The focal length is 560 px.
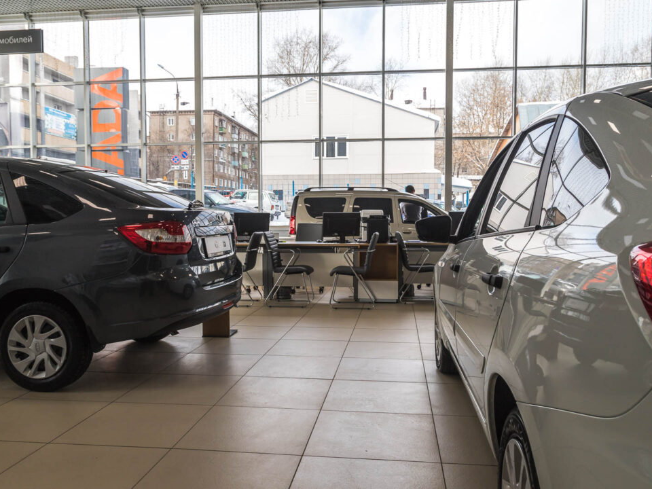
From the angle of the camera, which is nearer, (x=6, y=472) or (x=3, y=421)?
(x=6, y=472)

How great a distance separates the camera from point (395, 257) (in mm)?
7588

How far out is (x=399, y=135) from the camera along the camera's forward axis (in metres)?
12.3

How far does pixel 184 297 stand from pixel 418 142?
385 inches

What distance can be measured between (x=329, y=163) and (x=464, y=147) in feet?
9.62

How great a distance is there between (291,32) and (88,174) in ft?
33.0

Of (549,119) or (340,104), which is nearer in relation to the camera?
(549,119)

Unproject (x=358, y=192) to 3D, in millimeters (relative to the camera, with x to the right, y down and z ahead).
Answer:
(545, -862, 9355)

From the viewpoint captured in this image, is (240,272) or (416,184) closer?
(240,272)

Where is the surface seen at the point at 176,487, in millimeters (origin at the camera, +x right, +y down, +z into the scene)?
(-569, 924, 2139)

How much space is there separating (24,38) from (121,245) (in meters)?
8.37

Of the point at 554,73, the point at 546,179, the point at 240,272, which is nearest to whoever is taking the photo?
the point at 546,179

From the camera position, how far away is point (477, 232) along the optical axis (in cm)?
229

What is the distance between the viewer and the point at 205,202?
13.1 metres

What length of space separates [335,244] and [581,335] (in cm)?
638

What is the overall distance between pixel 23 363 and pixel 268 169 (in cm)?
976

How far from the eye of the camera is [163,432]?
272 cm

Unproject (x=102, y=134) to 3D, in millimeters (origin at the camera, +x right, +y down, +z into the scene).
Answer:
(-5324, -2618, 13428)

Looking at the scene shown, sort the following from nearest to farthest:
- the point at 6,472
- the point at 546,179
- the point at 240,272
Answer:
the point at 546,179, the point at 6,472, the point at 240,272

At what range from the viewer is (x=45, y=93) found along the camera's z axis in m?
13.5

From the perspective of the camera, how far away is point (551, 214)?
4.49ft

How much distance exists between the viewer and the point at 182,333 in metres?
5.18

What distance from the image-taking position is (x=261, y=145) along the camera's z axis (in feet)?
41.8
